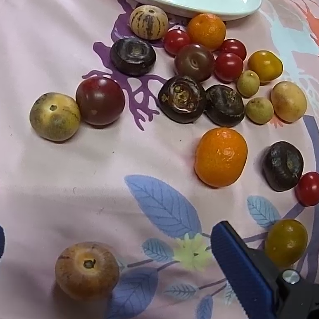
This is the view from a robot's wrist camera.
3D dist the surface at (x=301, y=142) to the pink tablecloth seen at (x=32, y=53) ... 30.7 centimeters
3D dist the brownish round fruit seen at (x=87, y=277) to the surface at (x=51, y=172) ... 8.8 centimeters
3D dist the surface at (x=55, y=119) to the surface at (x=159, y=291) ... 15.0 centimeters
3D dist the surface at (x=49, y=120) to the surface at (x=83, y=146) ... 3.6 centimeters
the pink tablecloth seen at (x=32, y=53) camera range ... 22.2 centimeters
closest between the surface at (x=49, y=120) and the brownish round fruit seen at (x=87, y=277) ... the brownish round fruit seen at (x=87, y=277)
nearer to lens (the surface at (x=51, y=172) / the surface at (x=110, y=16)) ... the surface at (x=51, y=172)
